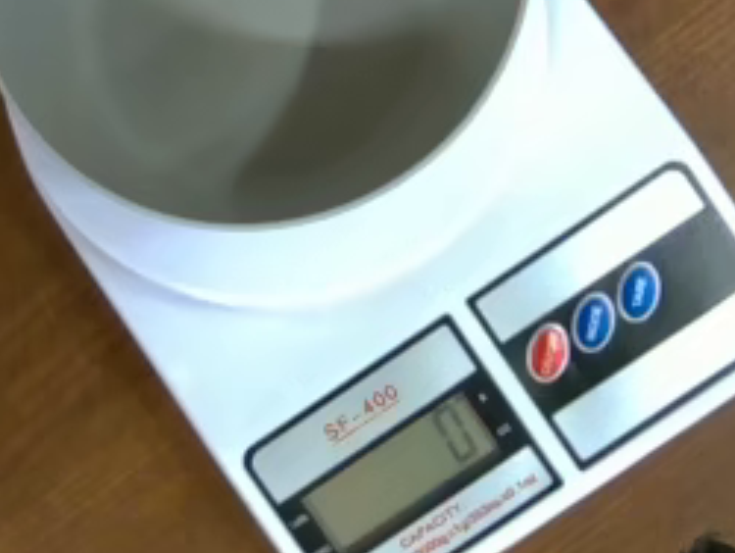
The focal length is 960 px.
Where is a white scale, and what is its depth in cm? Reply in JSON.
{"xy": [439, 351], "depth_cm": 25.5}
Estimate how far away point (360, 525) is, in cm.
25.7
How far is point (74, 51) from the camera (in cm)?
24.3
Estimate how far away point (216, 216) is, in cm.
20.3
